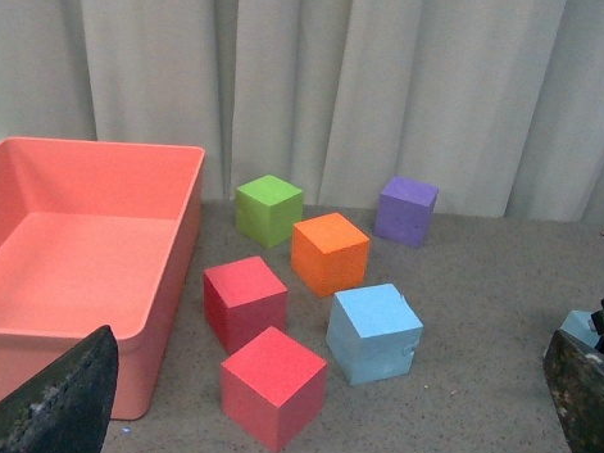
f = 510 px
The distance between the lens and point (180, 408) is 16.2 inches.
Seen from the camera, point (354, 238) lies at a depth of 21.5 inches.
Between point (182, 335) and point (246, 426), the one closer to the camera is point (246, 426).
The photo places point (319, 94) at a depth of 26.4 inches.
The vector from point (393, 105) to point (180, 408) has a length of 17.4 inches.
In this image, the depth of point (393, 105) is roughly 25.7 inches.
